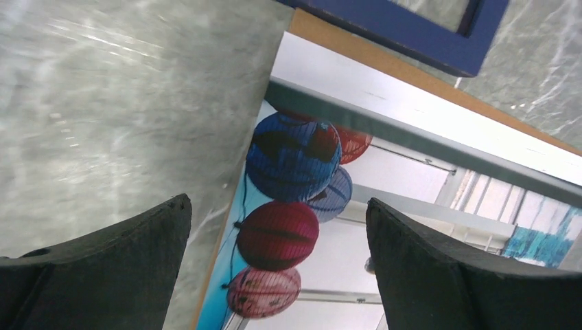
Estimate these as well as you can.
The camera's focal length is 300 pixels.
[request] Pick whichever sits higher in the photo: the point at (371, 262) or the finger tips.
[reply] In the photo, the finger tips appear higher than the point at (371, 262).
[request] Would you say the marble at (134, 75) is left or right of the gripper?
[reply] Left, that's it.
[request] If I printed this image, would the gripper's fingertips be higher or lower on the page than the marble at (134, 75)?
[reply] In the image, the gripper's fingertips appear lower than the marble at (134, 75).
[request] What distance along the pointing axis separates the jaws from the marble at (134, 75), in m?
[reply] 0.062 m ahead.
